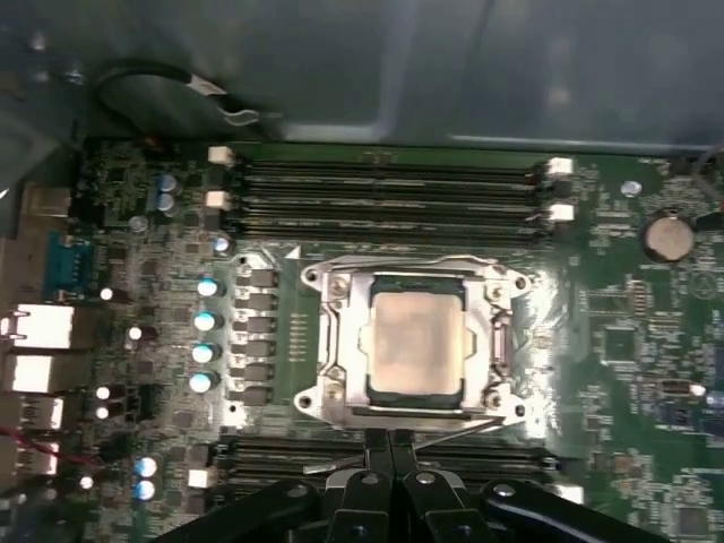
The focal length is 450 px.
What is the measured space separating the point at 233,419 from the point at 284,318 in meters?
0.049

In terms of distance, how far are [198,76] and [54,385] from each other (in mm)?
132

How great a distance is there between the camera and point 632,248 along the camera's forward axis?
204 mm

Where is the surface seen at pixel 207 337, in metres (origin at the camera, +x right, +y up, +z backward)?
(-0.068, -0.027, -0.200)

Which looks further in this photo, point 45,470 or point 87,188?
point 87,188

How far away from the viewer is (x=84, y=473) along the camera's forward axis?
7.33 inches

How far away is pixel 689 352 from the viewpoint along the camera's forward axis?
199 mm

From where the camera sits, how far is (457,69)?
152 millimetres

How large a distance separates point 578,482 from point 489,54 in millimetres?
163

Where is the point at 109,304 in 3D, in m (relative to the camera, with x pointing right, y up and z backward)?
(-0.113, -0.013, -0.201)

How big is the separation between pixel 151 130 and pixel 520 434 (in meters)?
0.214

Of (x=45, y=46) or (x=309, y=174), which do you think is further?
(x=309, y=174)

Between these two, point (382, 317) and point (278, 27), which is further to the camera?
point (382, 317)

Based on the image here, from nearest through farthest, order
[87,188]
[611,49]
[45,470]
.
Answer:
[611,49] → [45,470] → [87,188]

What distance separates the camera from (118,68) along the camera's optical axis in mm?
153

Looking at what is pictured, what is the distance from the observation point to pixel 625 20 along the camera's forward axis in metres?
0.125

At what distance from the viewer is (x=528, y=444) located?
194 millimetres

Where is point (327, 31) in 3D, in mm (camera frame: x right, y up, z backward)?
(-10, 77, -139)

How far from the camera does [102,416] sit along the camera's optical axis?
0.606 feet

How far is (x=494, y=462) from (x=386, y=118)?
15.5cm

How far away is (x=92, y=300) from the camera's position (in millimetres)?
201

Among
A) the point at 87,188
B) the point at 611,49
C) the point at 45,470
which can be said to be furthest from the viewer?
the point at 87,188

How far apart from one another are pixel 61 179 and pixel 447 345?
0.606ft
